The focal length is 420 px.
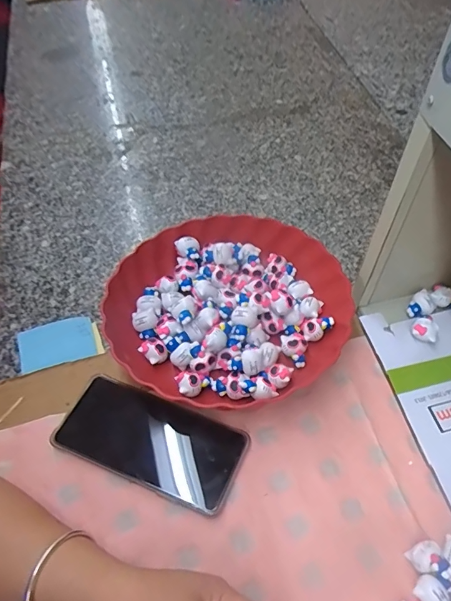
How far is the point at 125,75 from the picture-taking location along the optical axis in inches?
30.43

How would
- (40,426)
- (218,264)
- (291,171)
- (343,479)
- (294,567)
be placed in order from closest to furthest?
(294,567), (343,479), (40,426), (218,264), (291,171)

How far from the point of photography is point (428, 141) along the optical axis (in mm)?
296

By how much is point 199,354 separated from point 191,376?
2.4 centimetres

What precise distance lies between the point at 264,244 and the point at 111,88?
41.1 centimetres

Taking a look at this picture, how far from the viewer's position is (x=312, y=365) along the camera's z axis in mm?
422

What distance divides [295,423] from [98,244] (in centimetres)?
32.8

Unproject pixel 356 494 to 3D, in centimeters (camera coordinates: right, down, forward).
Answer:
(11.4, 16.9, 34.7)

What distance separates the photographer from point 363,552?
321mm

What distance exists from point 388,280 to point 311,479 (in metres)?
0.213

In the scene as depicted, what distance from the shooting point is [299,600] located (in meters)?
0.304

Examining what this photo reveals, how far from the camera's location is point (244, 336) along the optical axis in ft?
1.353

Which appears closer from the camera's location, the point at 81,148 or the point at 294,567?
the point at 294,567

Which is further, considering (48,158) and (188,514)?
(48,158)

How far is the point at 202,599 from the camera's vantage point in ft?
0.834

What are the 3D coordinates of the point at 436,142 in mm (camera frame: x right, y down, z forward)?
(148, -109, 298)

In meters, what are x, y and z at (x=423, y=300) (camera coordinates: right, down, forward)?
(0.209, 0.001, 0.434)

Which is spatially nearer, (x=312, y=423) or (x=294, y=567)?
(x=294, y=567)

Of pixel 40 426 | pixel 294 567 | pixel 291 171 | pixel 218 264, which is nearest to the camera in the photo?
pixel 294 567

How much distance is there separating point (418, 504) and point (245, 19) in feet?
3.050

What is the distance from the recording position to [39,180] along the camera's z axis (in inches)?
24.11

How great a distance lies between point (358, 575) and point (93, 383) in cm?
28.9

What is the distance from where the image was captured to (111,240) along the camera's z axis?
547 mm
